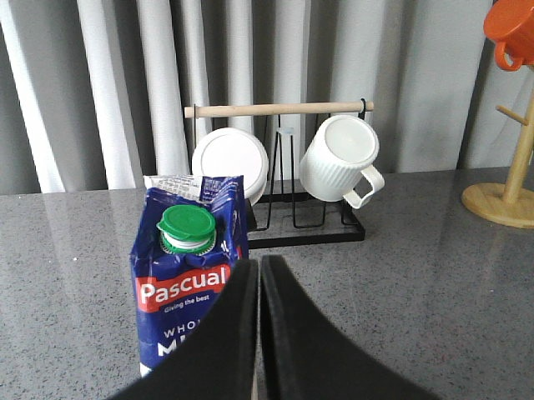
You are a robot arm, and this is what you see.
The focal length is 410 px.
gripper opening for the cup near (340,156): 10.0 cm.
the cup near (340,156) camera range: 48.3 cm.
